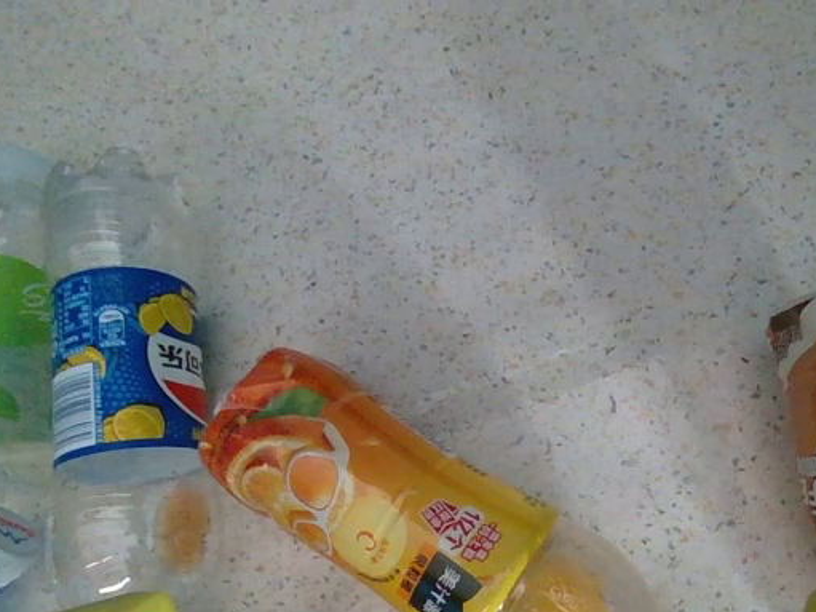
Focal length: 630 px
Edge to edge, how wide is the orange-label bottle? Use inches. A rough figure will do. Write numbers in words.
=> Two inches
